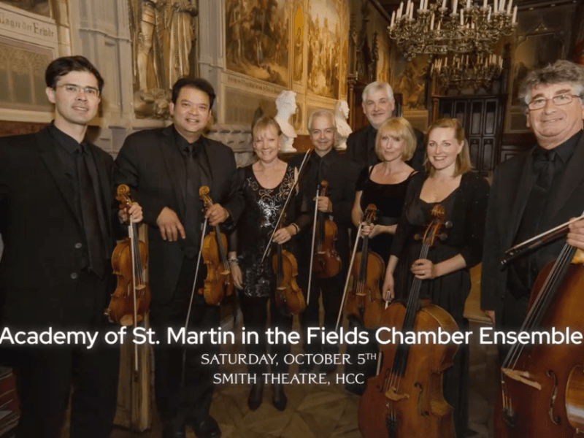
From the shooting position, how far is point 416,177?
2.09 metres

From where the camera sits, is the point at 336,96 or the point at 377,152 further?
the point at 336,96

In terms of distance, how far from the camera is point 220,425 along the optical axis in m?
2.28

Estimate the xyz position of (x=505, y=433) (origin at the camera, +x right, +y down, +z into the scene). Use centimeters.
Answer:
(76, 76, 155)

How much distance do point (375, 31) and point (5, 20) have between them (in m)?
8.60

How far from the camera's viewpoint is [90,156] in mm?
1693

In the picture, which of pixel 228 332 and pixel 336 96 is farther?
pixel 336 96

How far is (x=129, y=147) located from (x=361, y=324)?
1474 millimetres

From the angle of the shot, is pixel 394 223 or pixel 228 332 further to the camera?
pixel 228 332

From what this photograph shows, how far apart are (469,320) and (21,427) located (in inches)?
122

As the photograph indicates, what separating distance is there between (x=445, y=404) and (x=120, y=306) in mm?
1350

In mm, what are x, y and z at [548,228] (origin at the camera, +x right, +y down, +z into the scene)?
(902, 35, 1534)

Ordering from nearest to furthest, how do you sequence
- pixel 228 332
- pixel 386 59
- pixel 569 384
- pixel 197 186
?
pixel 569 384, pixel 197 186, pixel 228 332, pixel 386 59

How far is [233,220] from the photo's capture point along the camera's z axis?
2109 millimetres

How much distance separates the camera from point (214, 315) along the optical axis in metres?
2.15

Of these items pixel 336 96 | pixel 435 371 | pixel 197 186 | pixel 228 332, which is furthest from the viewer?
pixel 336 96

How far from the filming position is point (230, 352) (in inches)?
118

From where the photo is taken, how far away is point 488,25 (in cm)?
525

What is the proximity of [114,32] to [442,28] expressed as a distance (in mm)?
4865

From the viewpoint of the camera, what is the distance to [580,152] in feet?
4.99

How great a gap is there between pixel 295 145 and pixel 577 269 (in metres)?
4.41

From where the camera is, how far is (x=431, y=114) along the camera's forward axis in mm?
11219

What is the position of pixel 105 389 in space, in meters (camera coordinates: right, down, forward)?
(-0.77, 0.71, 1.81)
